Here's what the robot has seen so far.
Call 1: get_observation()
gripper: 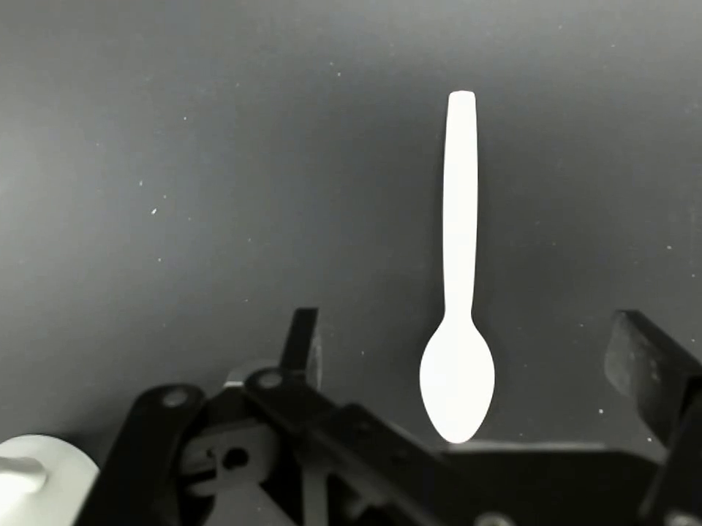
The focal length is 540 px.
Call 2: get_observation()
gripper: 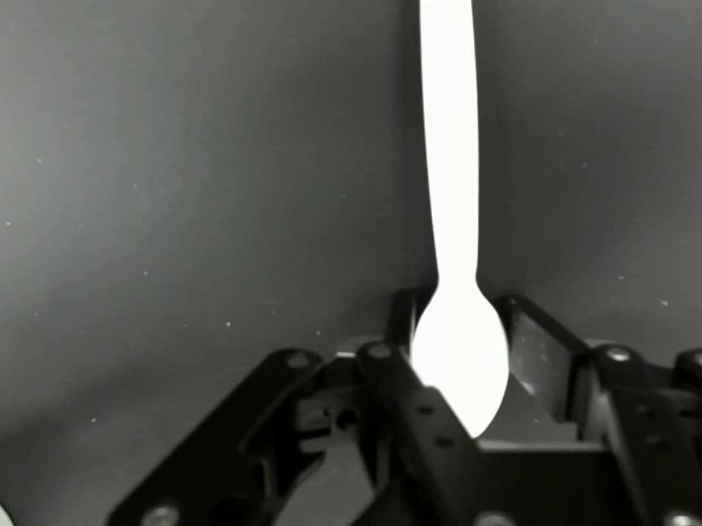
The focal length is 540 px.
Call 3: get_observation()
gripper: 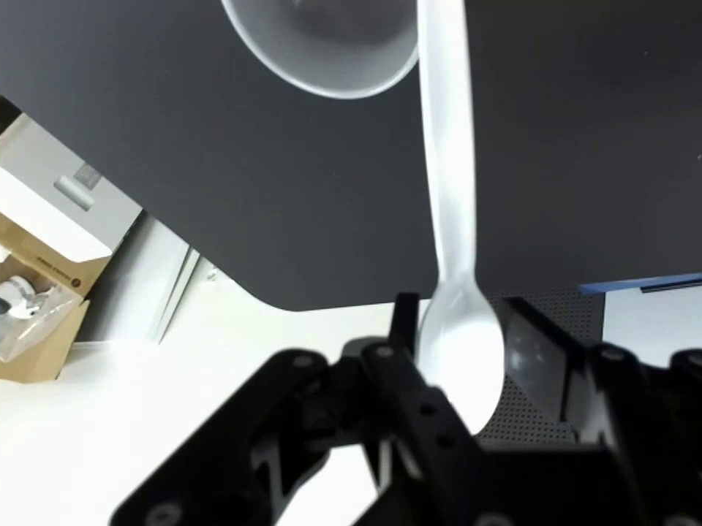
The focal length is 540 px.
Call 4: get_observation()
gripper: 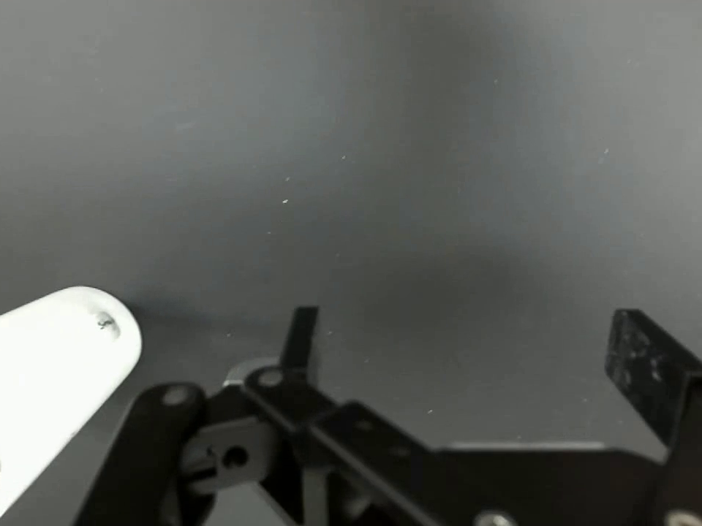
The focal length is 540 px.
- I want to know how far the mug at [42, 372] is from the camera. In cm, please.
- approx. 26.2 cm
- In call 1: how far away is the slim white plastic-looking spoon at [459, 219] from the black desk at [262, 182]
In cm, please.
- approx. 8.4 cm
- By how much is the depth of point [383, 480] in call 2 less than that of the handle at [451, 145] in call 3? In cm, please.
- 4.0 cm
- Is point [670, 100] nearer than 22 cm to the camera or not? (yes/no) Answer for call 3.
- no
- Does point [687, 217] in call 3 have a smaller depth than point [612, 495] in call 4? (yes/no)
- no
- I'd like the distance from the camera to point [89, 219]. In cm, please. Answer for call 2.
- approx. 16.4 cm
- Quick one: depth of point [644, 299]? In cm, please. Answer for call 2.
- approx. 16.4 cm
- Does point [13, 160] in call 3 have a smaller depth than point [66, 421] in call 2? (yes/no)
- no
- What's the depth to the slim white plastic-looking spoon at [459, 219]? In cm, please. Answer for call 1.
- approx. 21.9 cm
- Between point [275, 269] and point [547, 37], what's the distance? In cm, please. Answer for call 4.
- approx. 19.5 cm
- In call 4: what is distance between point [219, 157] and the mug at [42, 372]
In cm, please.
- approx. 14.3 cm
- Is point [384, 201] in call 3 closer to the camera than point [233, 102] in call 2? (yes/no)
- no
